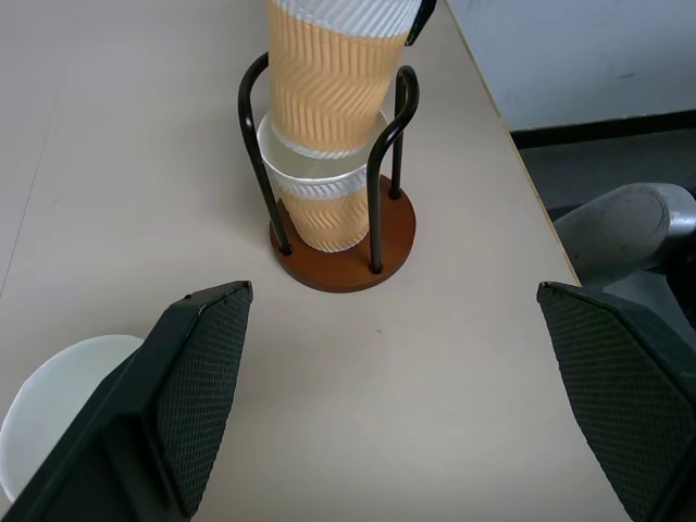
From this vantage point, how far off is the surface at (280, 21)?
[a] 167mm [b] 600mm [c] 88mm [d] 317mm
a
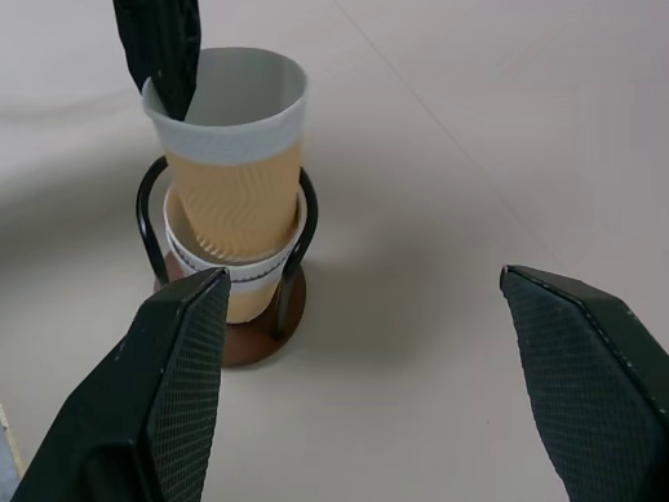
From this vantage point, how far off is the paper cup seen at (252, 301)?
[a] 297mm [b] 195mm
a
